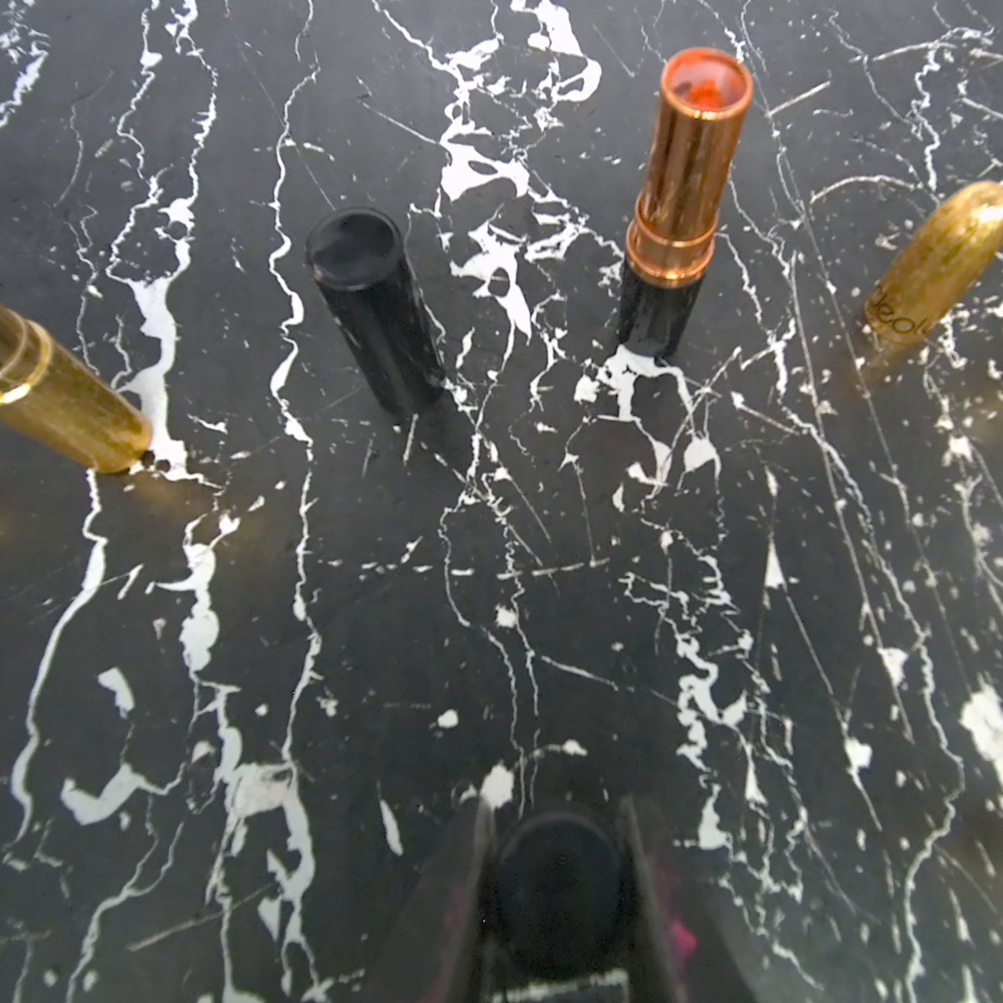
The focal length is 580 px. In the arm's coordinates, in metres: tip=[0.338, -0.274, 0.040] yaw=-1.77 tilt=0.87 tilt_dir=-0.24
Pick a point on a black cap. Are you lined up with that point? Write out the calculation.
Black cap: pixel (560, 881)
Where the gripper would land if it went straight down: (558, 816)
Offset right in the picture ~ -0.001 m
Offset up in the picture ~ -0.004 m
Picture right, in the arm's axes = (cos(yaw), sin(yaw)) = (cos(-1.77), sin(-1.77)) = (-0.198, -0.980)
Picture up, in the arm's axes = (-sin(yaw), cos(yaw)) = (0.980, -0.198)
Move = offset right * picture right + offset up * picture up = -0.001 * (-0.198, -0.980) + (-0.004) * (0.980, -0.198) = (-0.004, 0.002) m
New position = tip + move = (0.338, -0.274) + (-0.004, 0.002) = (0.334, -0.272) m
Distance to move = sqrt((-0.004)**2 + 0.002**2) = 0.004 m
Lined up (within 0.02 m)? 0.004 < 0.02, so yes
